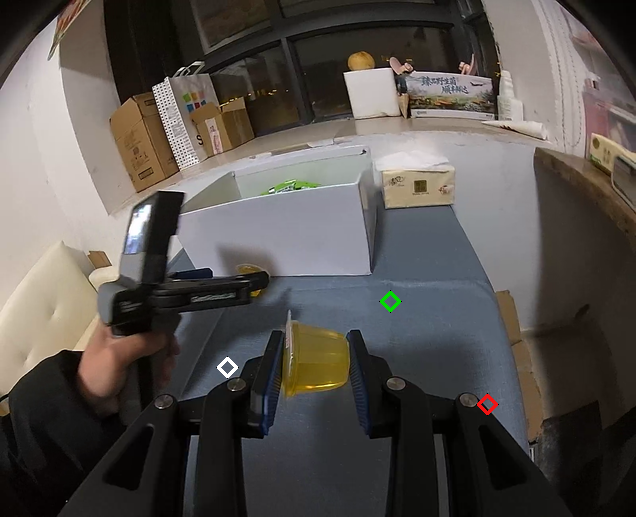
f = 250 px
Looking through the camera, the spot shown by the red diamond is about fourteen centimetres away.
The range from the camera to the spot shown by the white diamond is twenty-four centimetres.
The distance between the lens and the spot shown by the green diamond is twenty-six centimetres.
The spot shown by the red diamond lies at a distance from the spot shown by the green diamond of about fifteen centimetres.
